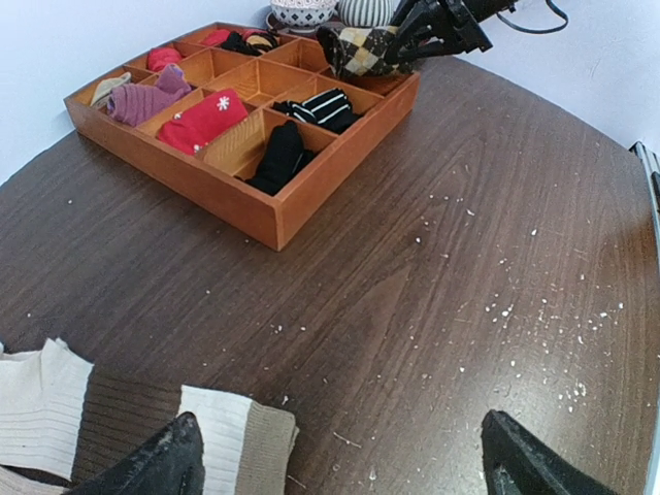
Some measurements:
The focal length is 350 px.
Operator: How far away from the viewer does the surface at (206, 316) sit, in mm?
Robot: 221 millimetres.
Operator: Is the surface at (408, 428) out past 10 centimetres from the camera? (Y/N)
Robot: Y.
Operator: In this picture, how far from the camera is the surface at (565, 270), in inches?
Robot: 10.7 inches.
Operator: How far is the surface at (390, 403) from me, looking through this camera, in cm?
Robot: 19.9 centimetres.
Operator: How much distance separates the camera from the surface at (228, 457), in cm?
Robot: 16.3 centimetres.
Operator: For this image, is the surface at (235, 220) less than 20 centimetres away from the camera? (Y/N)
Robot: N.
